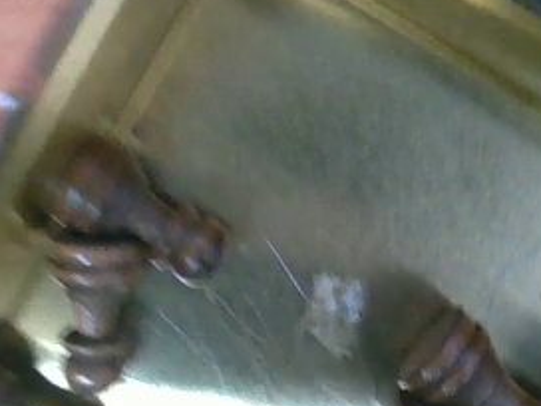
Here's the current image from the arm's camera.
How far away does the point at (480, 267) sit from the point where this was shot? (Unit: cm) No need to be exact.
14 cm.
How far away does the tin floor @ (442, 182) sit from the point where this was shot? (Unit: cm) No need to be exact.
14 cm.
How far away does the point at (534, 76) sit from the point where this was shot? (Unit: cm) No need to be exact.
13 cm.
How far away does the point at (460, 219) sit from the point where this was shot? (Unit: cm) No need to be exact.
14 cm.
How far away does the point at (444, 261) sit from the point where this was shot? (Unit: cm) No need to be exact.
14 cm.
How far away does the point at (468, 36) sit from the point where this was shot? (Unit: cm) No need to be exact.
13 cm.
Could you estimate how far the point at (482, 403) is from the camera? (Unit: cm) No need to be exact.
Somewhere near 12 cm.
